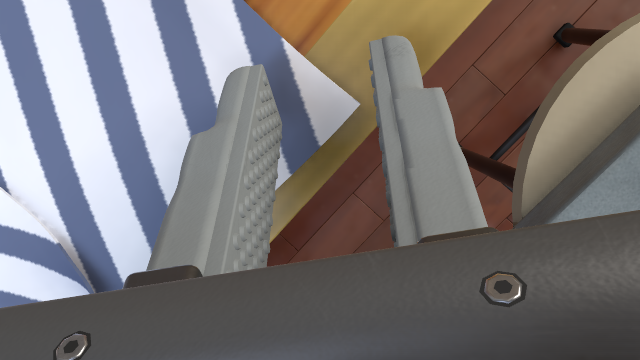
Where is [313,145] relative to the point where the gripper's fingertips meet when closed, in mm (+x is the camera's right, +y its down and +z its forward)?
(-3, 15, 16)

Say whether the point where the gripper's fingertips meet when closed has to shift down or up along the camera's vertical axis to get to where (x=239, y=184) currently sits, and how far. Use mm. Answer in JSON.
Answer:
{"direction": "down", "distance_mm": 27}

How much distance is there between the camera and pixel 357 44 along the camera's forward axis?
162mm

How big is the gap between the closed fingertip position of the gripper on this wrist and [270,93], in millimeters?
15

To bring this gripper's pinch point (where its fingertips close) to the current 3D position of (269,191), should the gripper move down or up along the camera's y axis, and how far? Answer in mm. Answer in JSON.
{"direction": "down", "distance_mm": 29}

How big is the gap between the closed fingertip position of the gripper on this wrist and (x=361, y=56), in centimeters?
1.9

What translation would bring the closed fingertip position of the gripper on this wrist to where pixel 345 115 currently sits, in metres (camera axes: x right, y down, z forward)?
(0.007, 0.007, 0.014)

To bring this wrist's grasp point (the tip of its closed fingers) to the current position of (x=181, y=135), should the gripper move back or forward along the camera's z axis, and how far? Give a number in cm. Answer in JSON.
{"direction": "forward", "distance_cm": 2.2}

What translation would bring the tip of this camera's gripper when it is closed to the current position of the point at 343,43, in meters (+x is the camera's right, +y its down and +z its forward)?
(0.006, -0.014, 0.012)

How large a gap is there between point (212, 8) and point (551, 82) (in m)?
0.811

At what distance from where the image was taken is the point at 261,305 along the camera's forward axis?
0.065 meters

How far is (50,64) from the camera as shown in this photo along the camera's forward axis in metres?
0.174

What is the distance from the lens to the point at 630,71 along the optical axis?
43.2 cm

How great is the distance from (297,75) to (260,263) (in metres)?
0.073

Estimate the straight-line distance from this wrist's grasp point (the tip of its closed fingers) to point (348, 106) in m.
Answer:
0.016

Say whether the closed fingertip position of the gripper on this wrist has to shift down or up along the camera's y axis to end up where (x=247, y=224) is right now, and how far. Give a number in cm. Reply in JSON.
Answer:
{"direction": "down", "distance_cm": 3.4}

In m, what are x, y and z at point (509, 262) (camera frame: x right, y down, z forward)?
(0.021, 0.009, 0.062)

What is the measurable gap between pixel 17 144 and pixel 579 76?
0.405 meters

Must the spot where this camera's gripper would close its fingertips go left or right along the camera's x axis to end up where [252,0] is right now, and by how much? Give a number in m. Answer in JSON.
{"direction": "left", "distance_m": 0.021}

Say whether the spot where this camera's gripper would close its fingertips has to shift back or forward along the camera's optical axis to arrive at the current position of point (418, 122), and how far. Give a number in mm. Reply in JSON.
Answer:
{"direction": "back", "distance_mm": 43}
